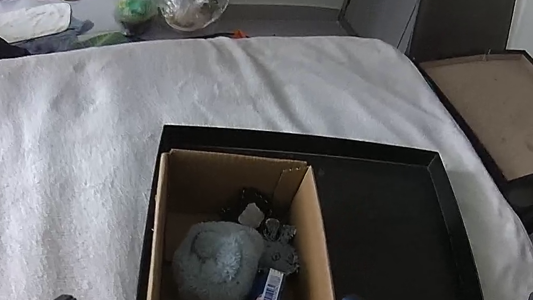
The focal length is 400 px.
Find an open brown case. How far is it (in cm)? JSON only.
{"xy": [501, 110], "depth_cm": 66.1}
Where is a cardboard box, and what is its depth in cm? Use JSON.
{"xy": [320, 243], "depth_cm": 34.8}
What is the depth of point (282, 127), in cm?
57.3
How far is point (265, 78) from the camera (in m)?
0.64
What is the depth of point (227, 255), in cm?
34.4
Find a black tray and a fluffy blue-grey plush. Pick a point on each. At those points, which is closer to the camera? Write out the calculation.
Black tray: at (400, 233), depth ≈ 47.0 cm
Fluffy blue-grey plush: at (214, 267), depth ≈ 34.4 cm
Compare the depths: 34.4 < 47.0
Answer: fluffy blue-grey plush
